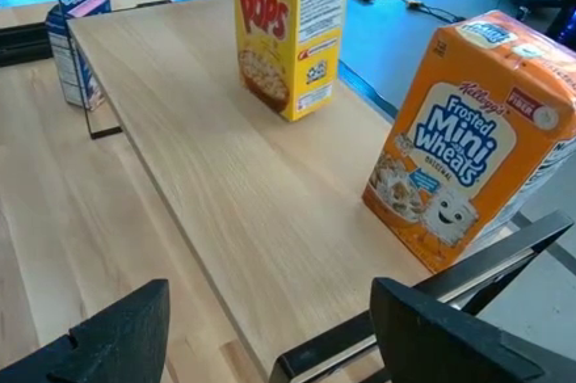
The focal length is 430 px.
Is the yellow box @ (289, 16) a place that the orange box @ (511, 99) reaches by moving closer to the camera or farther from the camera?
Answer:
Farther
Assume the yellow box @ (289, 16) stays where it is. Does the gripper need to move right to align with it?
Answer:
Yes
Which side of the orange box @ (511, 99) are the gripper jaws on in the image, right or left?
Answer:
Left
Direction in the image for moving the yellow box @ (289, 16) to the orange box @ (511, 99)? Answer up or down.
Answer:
Down
